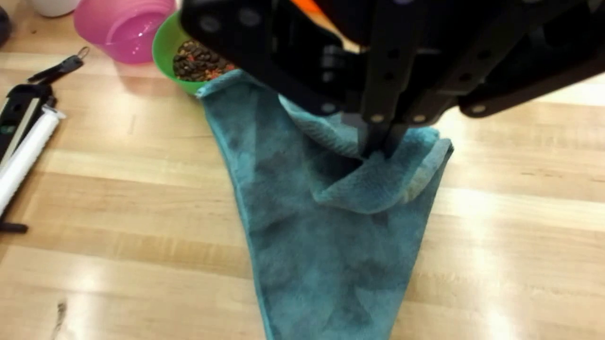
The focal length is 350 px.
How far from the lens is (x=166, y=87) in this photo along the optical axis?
0.32 meters

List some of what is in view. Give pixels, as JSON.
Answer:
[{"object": "towel", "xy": [325, 264]}]
